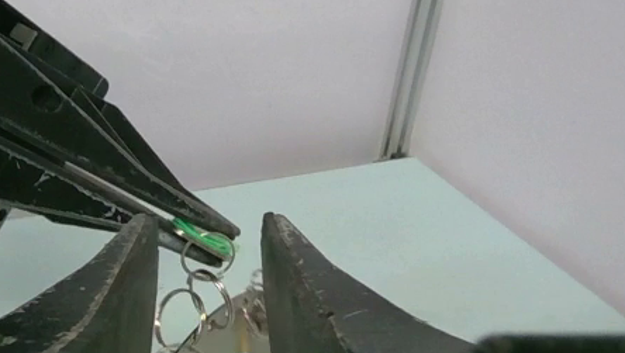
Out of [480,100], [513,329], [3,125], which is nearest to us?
[3,125]

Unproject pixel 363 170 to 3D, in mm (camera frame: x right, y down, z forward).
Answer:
(71, -9, 919)

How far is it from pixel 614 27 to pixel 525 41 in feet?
0.371

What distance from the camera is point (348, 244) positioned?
2.475ft

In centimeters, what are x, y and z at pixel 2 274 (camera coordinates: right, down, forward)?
(-33.3, 10.7, 60.8)

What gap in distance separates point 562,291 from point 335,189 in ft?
0.981

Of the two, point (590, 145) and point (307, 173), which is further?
point (307, 173)

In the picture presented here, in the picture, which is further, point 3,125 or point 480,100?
point 480,100

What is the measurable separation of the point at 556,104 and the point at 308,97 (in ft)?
1.070

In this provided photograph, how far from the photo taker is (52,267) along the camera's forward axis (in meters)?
0.630

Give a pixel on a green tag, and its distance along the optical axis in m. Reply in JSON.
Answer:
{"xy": [220, 244], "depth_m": 0.205}

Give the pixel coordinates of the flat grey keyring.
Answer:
[228, 331]

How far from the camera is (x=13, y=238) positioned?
66.2 centimetres

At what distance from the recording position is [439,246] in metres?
0.780

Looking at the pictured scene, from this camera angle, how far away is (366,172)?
3.018 feet

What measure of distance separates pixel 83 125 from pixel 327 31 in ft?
2.355

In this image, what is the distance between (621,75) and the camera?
690 millimetres

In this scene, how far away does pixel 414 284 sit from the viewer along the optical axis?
70.7 cm

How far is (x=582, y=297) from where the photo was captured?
0.736 meters
